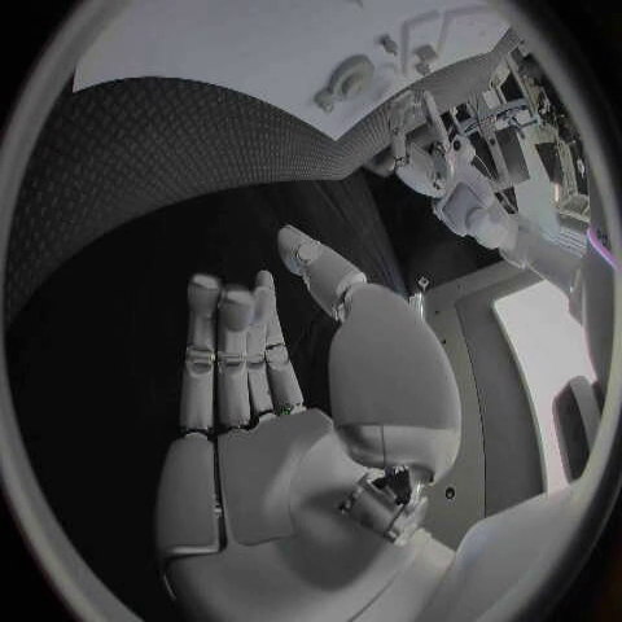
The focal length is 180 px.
Estimate how far from the lens the spot at column 309, row 215 is. (in mm) around 939 mm
Q: distance between the spot at column 283, row 207 and the spot at column 306, row 363? (in mm) around 591 mm
Compute the depth of the spot at column 310, row 162 in camera coordinates. (in mm) around 341 mm
What's the distance from my viewpoint to the spot at column 283, row 207? (in mm) around 784 mm
How far does the camera sit from the spot at column 369, row 147? (in mm) around 440 mm
For the log: distance between the spot at column 310, row 162 and the spot at column 290, row 122? (in mm) around 177 mm
